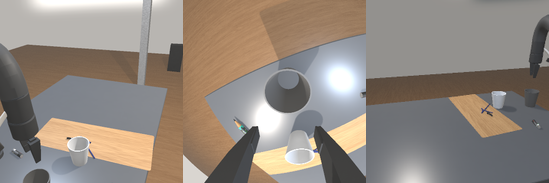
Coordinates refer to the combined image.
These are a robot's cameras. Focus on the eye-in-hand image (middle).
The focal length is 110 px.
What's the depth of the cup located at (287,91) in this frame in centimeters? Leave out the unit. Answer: 29.0
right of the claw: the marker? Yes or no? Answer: No
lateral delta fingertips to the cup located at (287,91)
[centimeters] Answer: right by 0.2
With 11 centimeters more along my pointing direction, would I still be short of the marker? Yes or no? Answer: Yes
